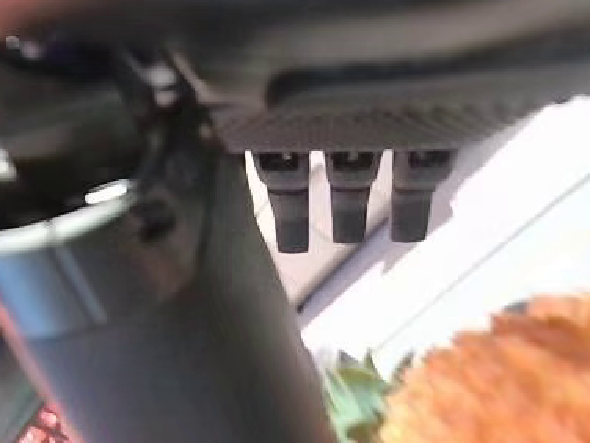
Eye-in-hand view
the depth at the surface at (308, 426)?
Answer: Approximately 7.3 cm.
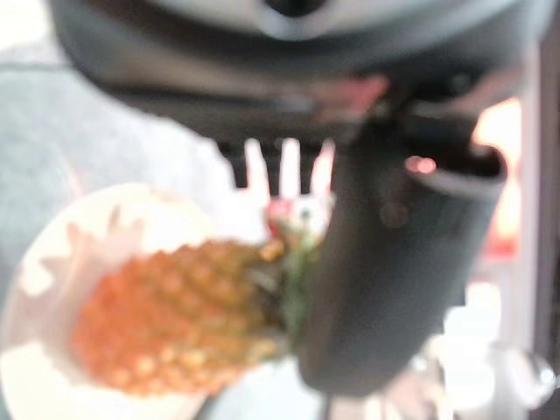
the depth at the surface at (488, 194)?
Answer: Approximately 4.7 cm.
